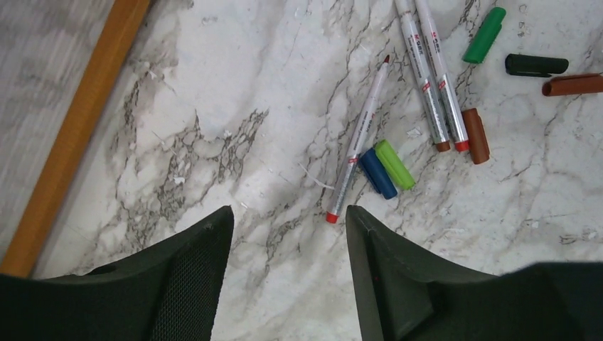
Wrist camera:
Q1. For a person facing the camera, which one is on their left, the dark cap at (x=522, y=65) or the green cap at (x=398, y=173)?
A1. the dark cap

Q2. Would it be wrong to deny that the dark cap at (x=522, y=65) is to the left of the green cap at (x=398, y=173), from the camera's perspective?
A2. no

